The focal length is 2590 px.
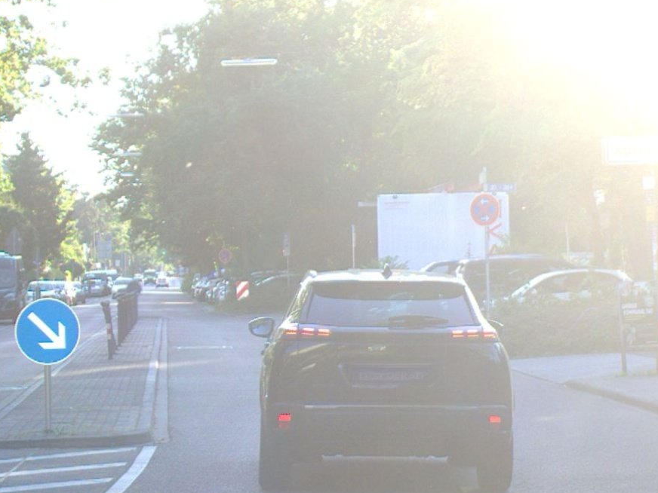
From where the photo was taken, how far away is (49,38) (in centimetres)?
3890

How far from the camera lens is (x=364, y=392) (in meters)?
17.0

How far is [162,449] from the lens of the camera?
22.0 meters

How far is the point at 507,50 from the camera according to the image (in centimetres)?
6132

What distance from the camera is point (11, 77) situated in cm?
4150

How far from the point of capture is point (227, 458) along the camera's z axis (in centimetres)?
2088

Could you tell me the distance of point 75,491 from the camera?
1782cm

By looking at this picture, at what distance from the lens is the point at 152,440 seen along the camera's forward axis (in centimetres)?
2291

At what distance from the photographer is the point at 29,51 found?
38422 mm
